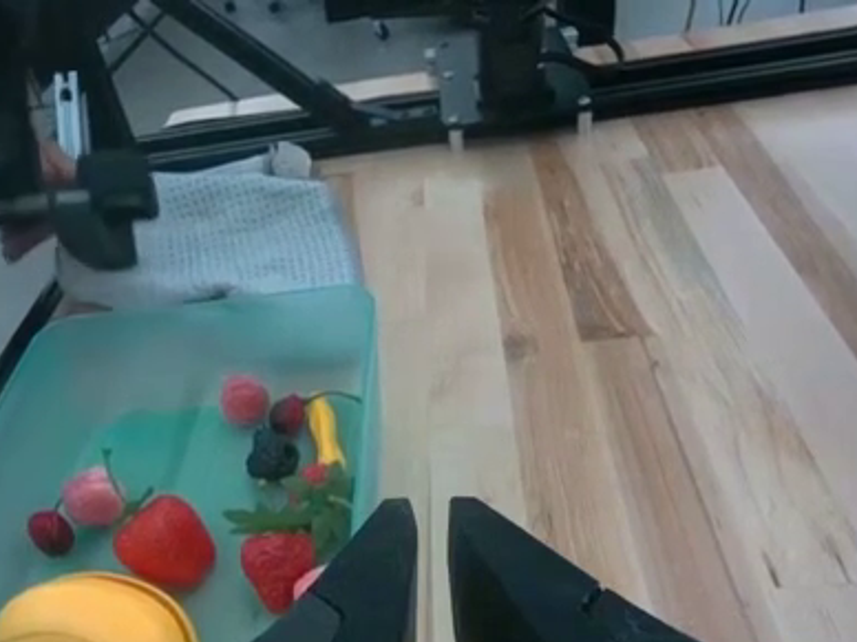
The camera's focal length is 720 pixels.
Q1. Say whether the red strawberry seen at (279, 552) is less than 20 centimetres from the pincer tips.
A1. yes

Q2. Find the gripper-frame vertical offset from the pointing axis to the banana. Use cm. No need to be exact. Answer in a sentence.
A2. In the eye-in-hand camera, the up/down gap between the gripper's aim and the banana is 13 centimetres down.

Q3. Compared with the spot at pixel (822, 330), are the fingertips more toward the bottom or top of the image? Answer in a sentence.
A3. The fingertips are closer to the bottom edge than the spot at pixel (822, 330).

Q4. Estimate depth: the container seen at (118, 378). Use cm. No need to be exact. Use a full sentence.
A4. The camera's distance to the container seen at (118, 378) comes out to 42 centimetres.

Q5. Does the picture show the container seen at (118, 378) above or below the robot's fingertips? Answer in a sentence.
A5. In the picture, the container seen at (118, 378) is above the robot's fingertips.

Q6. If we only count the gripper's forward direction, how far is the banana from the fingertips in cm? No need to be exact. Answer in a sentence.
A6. The remaining forward travel before the fingers are even with the banana is 15 centimetres.

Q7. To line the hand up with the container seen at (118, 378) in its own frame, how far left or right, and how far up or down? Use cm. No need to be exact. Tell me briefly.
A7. Shift 15 centimetres left and 8 centimetres down.

